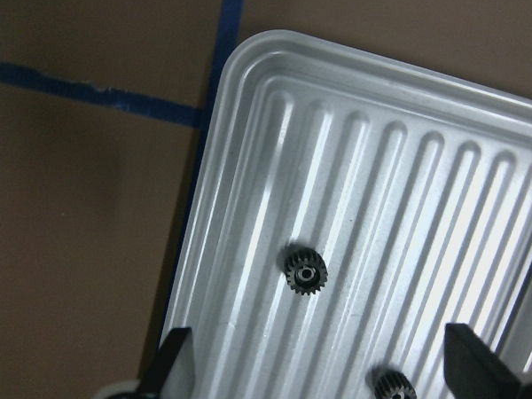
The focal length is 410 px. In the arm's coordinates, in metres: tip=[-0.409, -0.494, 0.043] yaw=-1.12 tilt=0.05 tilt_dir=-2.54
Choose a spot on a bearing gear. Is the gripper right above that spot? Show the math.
Bearing gear: at (306, 269)
Spot straight below the gripper: (308, 284)
Error right in the picture ≈ -0.001 m
Error up in the picture ≈ 0.008 m
Picture right, in the arm's axes = (cos(yaw), sin(yaw)) = (cos(-1.12), sin(-1.12)) = (0.436, -0.900)
Picture up, in the arm's axes = (-sin(yaw), cos(yaw)) = (0.900, 0.436)
Move = error right × picture right + error up × picture up = -0.001 × (0.436, -0.900) + 0.008 × (0.900, 0.436) = (0.007, 0.004) m
Goal = tip + move = (-0.409, -0.494) + (0.007, 0.004) = (-0.402, -0.490) m
Distance to move = √(0.007² + 0.004²) = 0.008 m
Lined up (within 0.02 m)? 0.008 < 0.02, so yes
